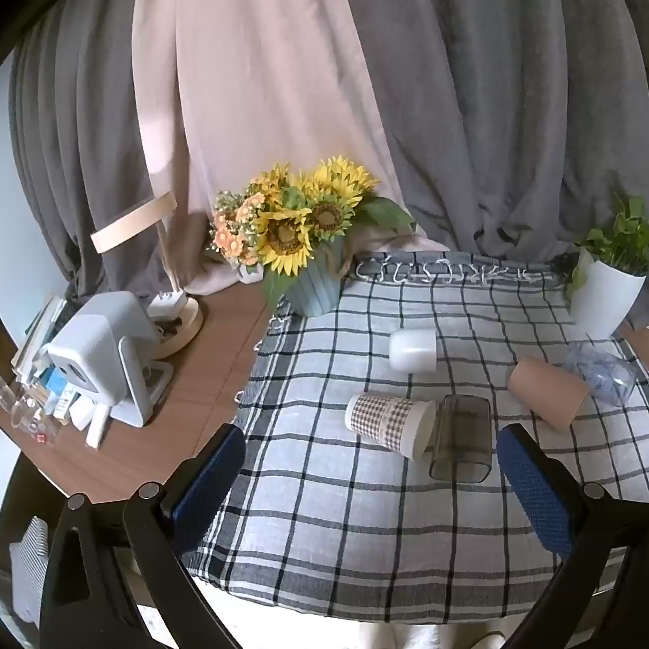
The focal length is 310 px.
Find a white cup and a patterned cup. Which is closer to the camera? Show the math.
White cup: at (412, 348), depth: about 41.8 cm
Patterned cup: at (400, 424), depth: about 32.4 cm
Compare the depths: 32.4 < 41.8
Closer: patterned cup
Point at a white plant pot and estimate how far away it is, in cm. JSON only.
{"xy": [603, 300], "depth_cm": 42.9}
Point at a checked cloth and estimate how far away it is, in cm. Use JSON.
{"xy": [328, 523], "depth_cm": 29.7}
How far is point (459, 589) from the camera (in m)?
0.23
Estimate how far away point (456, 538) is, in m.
0.27
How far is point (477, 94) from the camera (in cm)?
36.9
